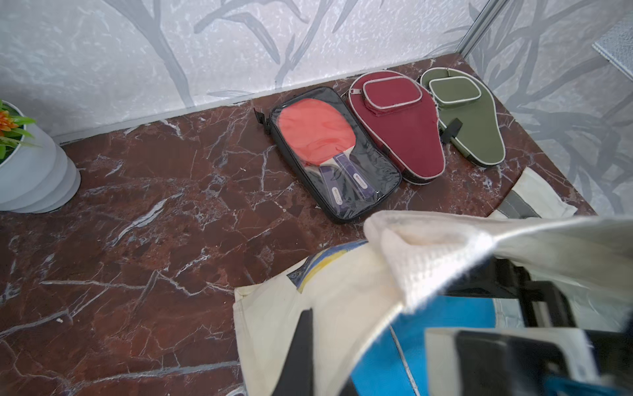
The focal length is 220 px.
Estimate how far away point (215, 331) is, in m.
0.323
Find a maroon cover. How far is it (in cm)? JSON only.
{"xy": [392, 103], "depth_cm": 49.0}
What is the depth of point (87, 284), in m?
0.324
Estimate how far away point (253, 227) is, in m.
0.390
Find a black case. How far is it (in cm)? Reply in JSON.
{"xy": [383, 176], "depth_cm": 42.7}
